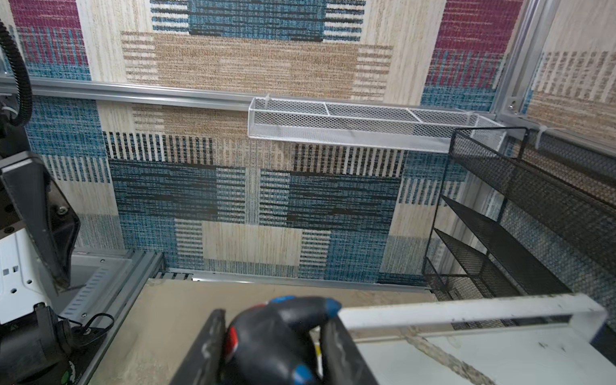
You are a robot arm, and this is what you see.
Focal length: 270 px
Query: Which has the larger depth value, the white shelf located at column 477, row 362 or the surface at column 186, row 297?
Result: That would be the surface at column 186, row 297.
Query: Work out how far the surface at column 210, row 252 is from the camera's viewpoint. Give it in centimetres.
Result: Maybe 70 cm.
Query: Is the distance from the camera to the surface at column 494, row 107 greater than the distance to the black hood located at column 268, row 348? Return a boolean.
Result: true
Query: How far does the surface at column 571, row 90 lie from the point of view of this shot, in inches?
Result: The camera is 19 in from the surface at column 571, row 90.
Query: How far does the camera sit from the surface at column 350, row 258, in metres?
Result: Its depth is about 0.74 m.
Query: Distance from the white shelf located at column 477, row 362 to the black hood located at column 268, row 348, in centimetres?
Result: Roughly 15 cm.
